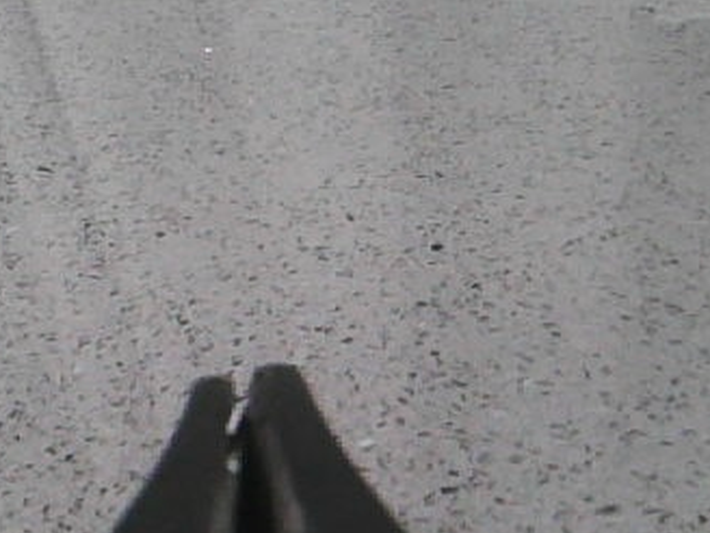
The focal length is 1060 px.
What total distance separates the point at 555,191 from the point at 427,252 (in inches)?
1.79

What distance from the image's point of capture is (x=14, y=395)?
23.5 centimetres

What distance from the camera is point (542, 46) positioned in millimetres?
382

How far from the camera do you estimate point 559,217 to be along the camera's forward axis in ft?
0.947

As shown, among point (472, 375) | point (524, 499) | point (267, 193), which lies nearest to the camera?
point (524, 499)

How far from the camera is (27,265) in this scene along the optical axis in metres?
0.277

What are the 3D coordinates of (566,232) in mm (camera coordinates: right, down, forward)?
(54, -9, 283)

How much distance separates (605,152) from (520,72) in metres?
0.060

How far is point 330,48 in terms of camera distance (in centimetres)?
38.9

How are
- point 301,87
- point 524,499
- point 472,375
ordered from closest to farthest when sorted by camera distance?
1. point 524,499
2. point 472,375
3. point 301,87

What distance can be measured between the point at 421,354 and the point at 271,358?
1.32 inches

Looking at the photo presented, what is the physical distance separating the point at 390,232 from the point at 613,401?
3.10 inches

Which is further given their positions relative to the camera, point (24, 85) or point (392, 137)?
point (24, 85)

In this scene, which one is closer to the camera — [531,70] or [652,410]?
[652,410]

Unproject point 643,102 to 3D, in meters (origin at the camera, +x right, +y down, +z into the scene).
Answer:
(0.089, -0.051, 0.341)

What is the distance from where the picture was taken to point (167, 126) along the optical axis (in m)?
0.341

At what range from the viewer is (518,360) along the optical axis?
24.1cm

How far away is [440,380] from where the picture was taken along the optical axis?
0.776 feet

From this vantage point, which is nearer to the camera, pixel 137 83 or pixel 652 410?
pixel 652 410

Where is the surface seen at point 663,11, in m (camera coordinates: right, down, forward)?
(0.113, -0.094, 0.403)

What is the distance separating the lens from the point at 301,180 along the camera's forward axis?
310mm

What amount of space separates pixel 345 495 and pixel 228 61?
31.3 cm

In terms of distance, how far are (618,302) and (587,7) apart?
186mm
